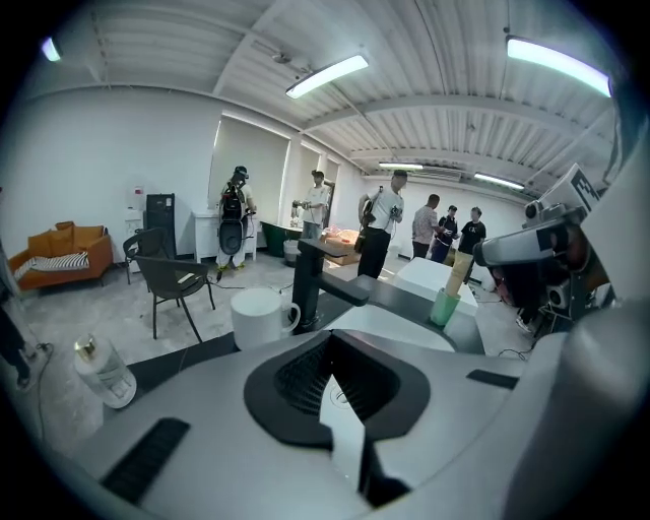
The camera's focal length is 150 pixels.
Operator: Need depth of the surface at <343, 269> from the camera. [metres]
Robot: 2.877 m.
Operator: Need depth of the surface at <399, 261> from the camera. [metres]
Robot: 4.180 m.
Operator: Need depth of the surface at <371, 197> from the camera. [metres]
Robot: 1.846 m.
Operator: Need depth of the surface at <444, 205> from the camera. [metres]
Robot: 3.685 m.
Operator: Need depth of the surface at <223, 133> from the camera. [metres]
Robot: 1.880 m.
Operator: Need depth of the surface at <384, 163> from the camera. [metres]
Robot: 3.502 m.
